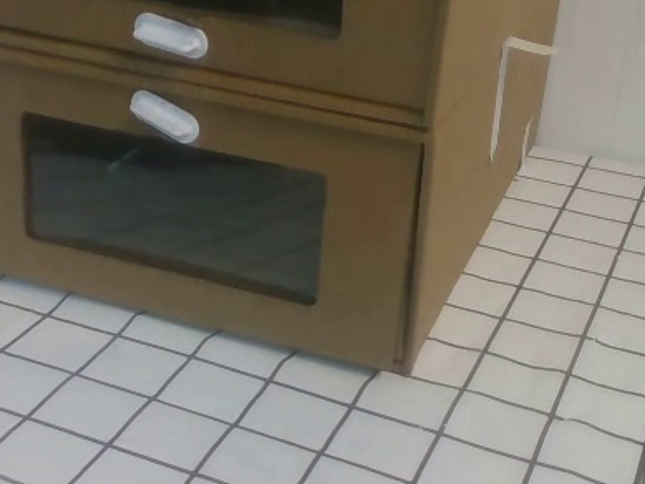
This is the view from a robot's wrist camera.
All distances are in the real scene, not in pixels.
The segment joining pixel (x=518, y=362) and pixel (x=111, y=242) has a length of 24 cm.
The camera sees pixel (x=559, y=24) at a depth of 77 cm.
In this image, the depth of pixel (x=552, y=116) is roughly 81 cm.
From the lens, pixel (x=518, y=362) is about 56 cm away.
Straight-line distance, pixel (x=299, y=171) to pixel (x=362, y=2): 9 cm.
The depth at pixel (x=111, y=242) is 58 cm.
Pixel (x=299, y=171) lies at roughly 51 cm from the camera.
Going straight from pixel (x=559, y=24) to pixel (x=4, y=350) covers 47 cm.
